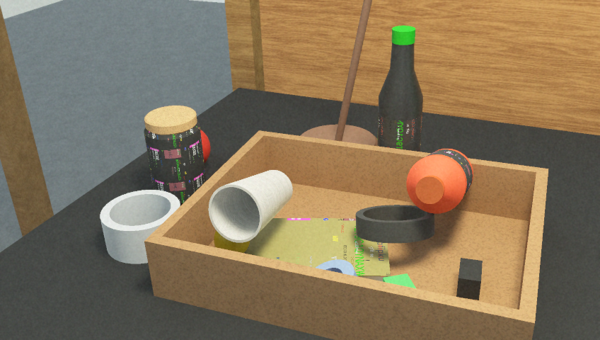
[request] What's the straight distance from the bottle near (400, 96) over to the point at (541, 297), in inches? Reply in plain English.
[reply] The distance of the bottle near (400, 96) from the point at (541, 297) is about 11.9 in.
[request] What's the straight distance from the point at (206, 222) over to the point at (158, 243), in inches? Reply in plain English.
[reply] The distance of the point at (206, 222) from the point at (158, 243) is about 4.4 in.
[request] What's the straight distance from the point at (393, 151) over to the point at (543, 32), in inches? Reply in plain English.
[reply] The distance of the point at (393, 151) from the point at (543, 32) is about 18.9 in.
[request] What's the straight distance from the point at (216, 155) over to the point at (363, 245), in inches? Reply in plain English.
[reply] The distance of the point at (216, 155) from the point at (363, 245) is about 14.1 in.
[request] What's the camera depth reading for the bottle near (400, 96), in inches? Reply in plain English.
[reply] The range from the camera to the bottle near (400, 96) is 32.7 in.
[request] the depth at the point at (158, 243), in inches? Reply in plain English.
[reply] The point at (158, 243) sits 26.7 in from the camera.
